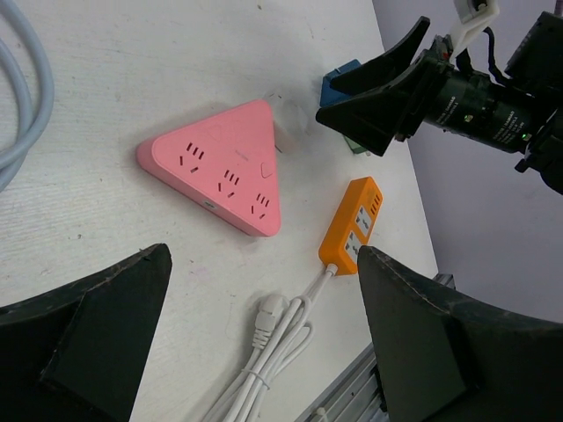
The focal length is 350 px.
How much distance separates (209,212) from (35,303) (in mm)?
250

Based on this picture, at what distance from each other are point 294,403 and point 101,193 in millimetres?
292

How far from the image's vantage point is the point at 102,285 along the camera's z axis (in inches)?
3.82

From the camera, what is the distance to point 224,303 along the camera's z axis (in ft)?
1.077

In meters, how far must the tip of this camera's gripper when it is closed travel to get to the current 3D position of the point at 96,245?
0.164

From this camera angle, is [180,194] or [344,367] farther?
[344,367]

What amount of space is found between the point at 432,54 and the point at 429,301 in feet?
0.887

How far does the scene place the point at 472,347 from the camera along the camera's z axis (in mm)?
61

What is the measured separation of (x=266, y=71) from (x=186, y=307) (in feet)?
0.968

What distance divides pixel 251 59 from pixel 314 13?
20.0cm

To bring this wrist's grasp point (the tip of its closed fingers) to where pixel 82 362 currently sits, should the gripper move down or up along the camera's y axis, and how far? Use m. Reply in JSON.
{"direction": "down", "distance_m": 0.020}

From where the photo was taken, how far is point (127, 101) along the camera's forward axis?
0.288 m

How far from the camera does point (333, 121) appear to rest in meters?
0.352

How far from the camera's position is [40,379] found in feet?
0.231

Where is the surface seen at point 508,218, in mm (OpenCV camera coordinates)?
(466, 8, 684)

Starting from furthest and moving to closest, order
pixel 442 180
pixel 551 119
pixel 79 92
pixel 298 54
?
pixel 442 180, pixel 298 54, pixel 551 119, pixel 79 92

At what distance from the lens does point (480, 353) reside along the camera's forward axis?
0.193ft

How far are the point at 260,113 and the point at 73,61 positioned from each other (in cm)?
16.0

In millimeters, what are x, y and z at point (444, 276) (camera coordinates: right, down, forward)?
(379, 139, 767)

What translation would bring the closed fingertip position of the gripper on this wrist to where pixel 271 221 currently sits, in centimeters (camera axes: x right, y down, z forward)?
(0.2, -1.0, 19.6)

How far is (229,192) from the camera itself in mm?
313

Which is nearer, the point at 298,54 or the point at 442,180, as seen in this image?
the point at 298,54

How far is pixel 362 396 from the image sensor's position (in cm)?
47.2

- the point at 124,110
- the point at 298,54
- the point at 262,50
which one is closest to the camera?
the point at 124,110

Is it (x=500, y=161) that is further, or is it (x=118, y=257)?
(x=500, y=161)

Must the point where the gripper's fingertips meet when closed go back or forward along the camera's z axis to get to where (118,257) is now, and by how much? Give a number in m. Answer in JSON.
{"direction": "forward", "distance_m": 0.114}

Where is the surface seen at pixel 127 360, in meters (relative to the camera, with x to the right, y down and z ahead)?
(-0.047, 0.047, 0.110)
